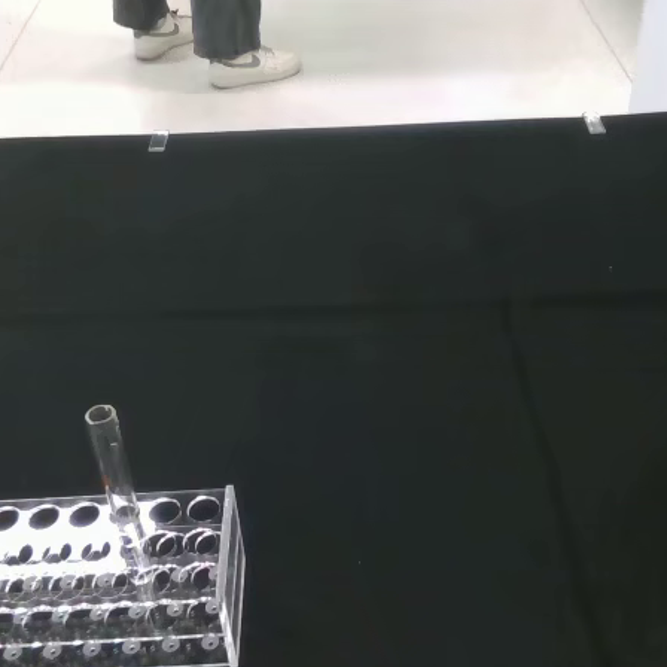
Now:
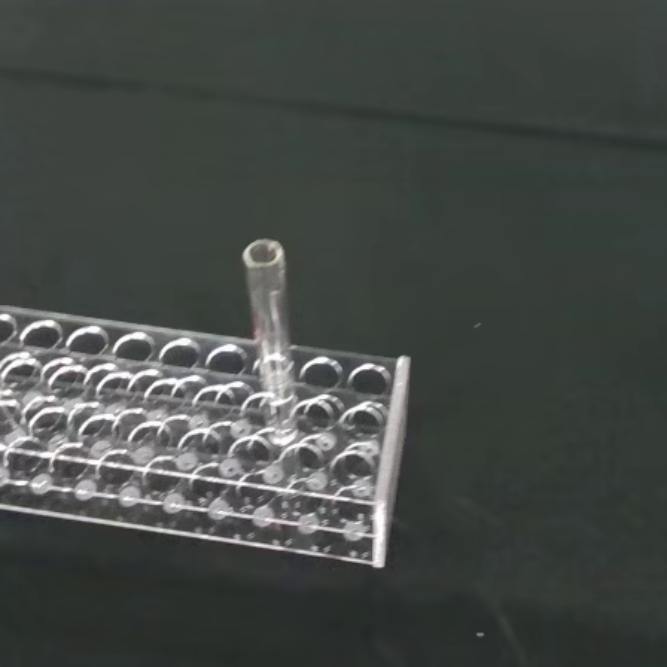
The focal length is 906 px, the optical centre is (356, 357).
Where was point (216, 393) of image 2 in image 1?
[80, 544]
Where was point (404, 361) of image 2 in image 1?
[230, 488]
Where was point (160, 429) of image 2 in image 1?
[33, 584]
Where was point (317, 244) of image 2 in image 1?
[157, 420]
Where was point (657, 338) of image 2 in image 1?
[438, 449]
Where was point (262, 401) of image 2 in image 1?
[119, 543]
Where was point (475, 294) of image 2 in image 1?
[292, 438]
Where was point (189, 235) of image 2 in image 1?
[46, 430]
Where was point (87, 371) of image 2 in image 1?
out of view
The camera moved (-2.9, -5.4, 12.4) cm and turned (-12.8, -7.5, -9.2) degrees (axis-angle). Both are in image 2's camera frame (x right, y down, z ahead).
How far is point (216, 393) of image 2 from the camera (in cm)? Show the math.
Match in image 1: (80, 544)
Lens distortion: small
With the camera's turn undone = (80, 544) rotated by (12.8, 7.5, 9.2) degrees = (199, 302)
Disparity in y = 302 - 393 = -91 px
Pixels from centre = 302 - 357 = -55 px
Depth = (focal length × move down - pixels from centre × move ahead) / disparity = (906 × (-5.4) - (-55) × 12.4) / (-91) = (-4892.4 - (-682)) / (-91) = -4210.4 / (-91) = 46.3 cm
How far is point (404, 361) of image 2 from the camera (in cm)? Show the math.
Match in image 1: (230, 488)
Lens distortion: small
With the camera's turn undone = (230, 488) rotated by (12.8, 7.5, 9.2) degrees = (347, 273)
Disparity in y = 273 - 361 = -88 px
Pixels from centre = 273 - 357 = -84 px
Depth = (focal length × move down - pixels from centre × move ahead) / disparity = (906 × (-5.4) - (-84) × 12.4) / (-88) = (-4892.4 - (-1041.6)) / (-88) = -3850.8 / (-88) = 43.8 cm
